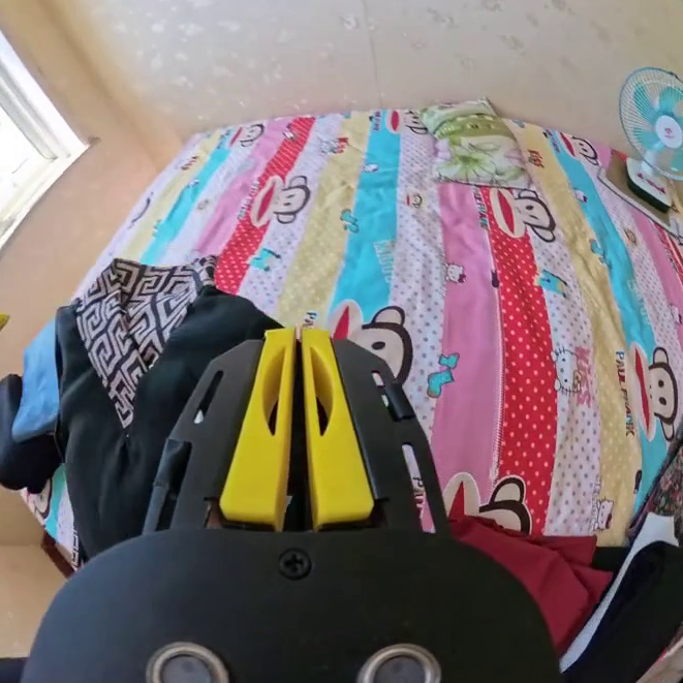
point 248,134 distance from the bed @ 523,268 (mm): 1134
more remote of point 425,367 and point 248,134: point 248,134
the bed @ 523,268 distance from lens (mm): 570
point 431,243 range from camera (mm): 620
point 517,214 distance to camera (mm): 635
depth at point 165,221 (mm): 819
